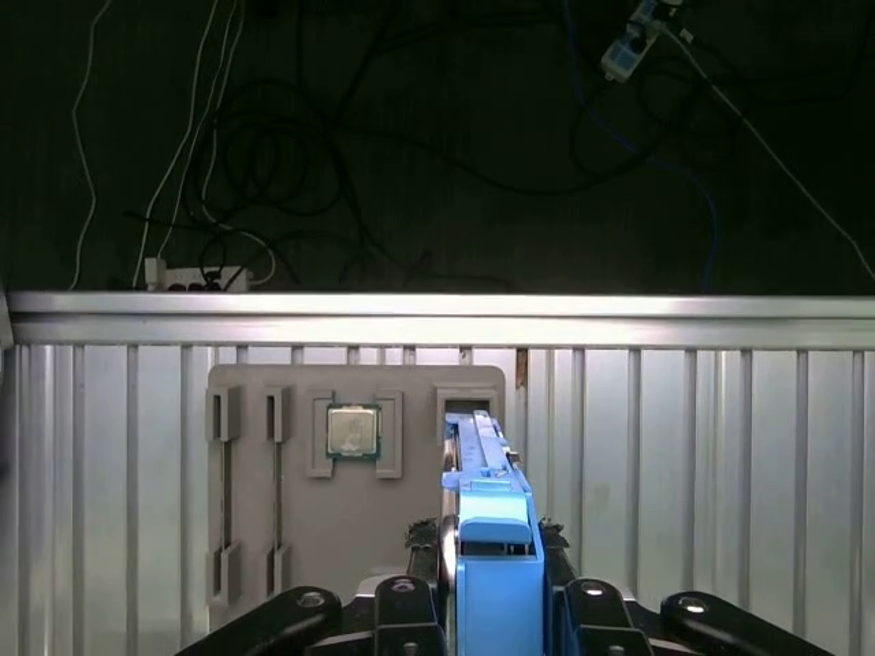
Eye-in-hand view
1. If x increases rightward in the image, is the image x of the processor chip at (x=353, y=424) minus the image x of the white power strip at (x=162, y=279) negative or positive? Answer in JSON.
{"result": "positive"}
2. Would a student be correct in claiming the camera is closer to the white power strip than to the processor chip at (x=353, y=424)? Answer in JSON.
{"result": "no"}
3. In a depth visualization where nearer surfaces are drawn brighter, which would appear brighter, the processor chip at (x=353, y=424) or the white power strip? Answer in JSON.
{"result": "the processor chip"}
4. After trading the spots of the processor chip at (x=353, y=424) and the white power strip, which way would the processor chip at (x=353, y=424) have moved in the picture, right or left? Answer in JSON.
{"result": "left"}
